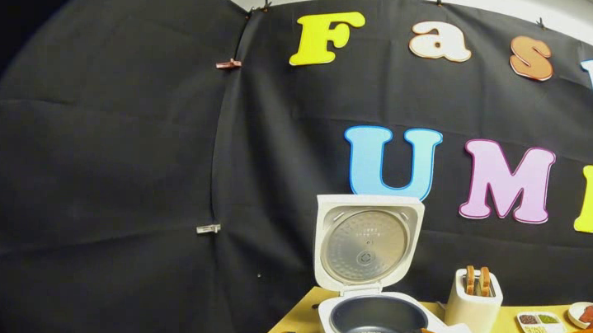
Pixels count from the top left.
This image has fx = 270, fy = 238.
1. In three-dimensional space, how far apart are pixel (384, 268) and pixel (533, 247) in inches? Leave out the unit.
24.2
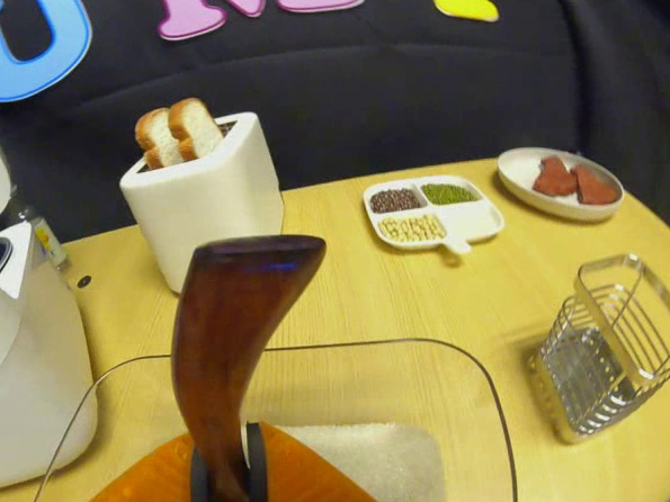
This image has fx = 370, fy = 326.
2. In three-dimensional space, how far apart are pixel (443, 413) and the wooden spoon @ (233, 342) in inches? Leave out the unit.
8.6
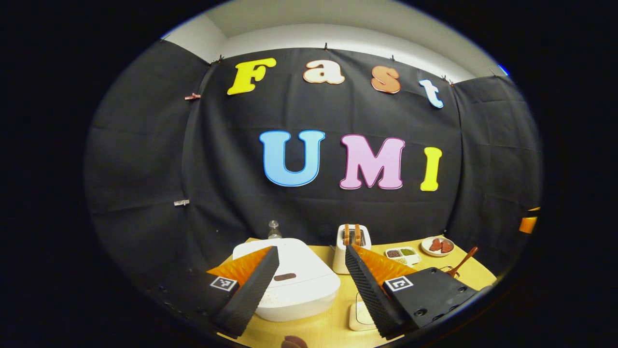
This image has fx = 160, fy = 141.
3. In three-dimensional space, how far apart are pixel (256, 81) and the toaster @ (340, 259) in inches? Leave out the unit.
42.8
